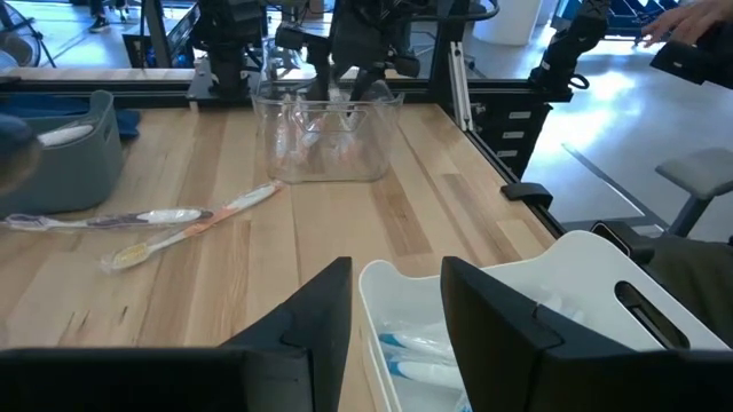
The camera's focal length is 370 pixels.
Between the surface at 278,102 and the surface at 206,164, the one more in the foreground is the surface at 278,102.
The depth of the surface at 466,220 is 414 millimeters.
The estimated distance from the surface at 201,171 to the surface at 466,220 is 323 millimeters.
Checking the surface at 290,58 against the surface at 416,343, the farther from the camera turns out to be the surface at 290,58.
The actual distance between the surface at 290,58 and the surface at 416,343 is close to 406 millimeters.
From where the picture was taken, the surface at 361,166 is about 447 millimeters away.
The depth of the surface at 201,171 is 453 millimeters.
